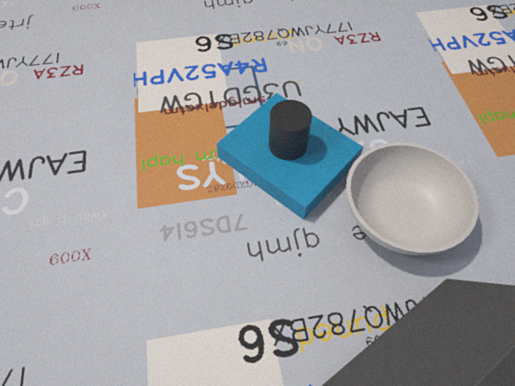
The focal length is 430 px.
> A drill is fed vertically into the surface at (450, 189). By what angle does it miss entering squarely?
57°
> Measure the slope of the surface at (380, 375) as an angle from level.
60°
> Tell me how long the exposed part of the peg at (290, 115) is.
3 centimetres
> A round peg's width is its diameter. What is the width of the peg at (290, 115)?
3 centimetres
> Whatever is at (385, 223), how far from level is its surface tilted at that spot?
0°
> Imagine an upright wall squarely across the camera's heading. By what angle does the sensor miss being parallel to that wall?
58°
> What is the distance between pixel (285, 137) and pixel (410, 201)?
11 centimetres
